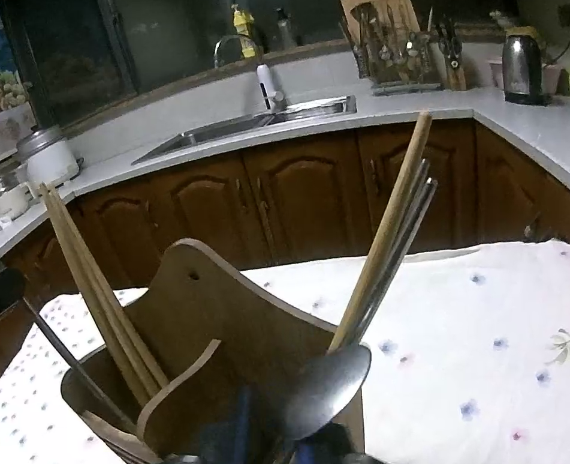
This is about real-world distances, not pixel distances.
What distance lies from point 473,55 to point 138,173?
4.657 ft

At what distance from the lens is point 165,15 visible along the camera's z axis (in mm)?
1580

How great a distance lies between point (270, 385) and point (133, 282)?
1.422 m

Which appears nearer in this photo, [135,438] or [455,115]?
[135,438]

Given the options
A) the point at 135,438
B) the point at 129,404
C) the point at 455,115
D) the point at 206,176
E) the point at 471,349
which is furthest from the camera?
the point at 206,176

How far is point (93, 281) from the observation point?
0.195 metres

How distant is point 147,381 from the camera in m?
0.191

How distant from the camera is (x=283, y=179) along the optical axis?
3.783ft

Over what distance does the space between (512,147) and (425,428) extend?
0.716 m

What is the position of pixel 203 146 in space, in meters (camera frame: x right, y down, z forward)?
(-0.258, -0.283, 1.158)

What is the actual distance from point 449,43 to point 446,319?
50.34 inches

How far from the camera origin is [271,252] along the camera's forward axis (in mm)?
1280

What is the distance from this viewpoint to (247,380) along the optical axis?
6.93 inches

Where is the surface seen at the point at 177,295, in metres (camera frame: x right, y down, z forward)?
(-0.053, 0.030, 0.175)

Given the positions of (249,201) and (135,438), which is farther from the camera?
(249,201)

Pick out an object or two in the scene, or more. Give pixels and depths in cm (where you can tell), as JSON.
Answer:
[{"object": "wooden utensil holder", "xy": [197, 360]}, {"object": "cloth-covered table", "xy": [527, 396], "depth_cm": 22.2}, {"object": "metal spoon", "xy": [326, 396], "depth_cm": 8.9}, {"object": "kettle", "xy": [521, 66], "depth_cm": 88.0}]

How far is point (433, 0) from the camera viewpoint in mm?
1347

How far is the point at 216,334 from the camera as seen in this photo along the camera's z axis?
6.79 inches
